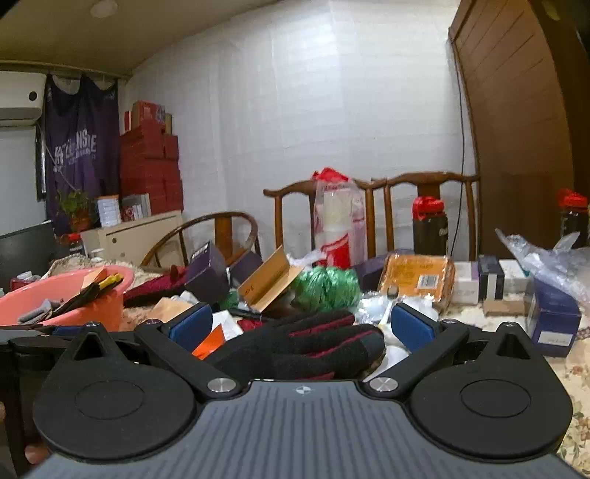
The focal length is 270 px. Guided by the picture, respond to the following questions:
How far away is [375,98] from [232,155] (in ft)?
2.846

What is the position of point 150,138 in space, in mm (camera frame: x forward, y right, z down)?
(1379, -911, -597)

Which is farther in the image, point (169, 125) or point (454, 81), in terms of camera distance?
point (169, 125)

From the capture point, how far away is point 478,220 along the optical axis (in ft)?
3.944

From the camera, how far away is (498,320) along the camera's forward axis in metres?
0.312

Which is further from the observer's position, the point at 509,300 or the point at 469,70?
the point at 469,70

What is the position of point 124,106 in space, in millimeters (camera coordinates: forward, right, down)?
(1637, -1406, -1038)

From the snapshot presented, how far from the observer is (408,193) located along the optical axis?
1.296m

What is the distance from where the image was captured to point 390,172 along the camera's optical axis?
1.300 meters

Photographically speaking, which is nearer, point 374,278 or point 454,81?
point 374,278

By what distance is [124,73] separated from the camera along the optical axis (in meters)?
1.561

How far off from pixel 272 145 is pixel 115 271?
1142 mm

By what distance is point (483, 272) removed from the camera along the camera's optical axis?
378 mm

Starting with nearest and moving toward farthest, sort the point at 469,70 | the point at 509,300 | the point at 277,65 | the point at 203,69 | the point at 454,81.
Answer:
the point at 509,300 < the point at 469,70 < the point at 454,81 < the point at 277,65 < the point at 203,69

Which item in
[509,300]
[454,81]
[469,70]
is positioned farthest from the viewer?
[454,81]

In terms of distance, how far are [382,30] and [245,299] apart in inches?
59.25

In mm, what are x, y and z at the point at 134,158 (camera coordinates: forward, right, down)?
(1366, -1002, -479)

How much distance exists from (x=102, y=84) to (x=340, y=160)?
186.1 centimetres

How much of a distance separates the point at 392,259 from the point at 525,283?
25.2 cm

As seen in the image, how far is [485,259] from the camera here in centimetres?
43.2

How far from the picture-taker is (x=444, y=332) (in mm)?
81

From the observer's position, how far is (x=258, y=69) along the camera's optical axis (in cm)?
134.8

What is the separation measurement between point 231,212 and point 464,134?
1324 mm
